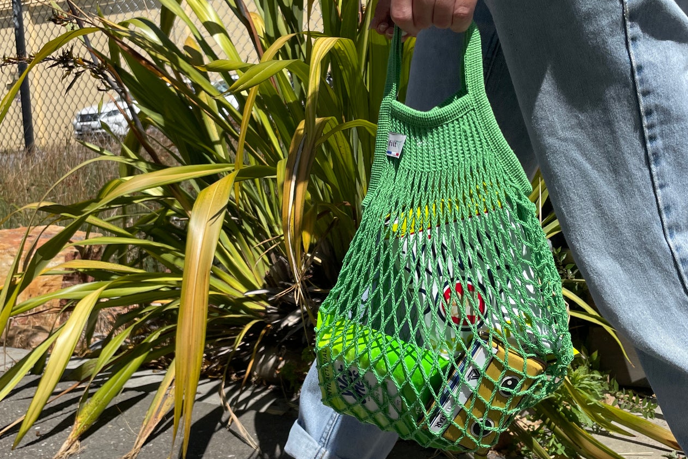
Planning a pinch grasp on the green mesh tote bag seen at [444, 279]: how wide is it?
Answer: 22.4 centimeters.
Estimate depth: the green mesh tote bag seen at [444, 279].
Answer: 124.4 centimeters.
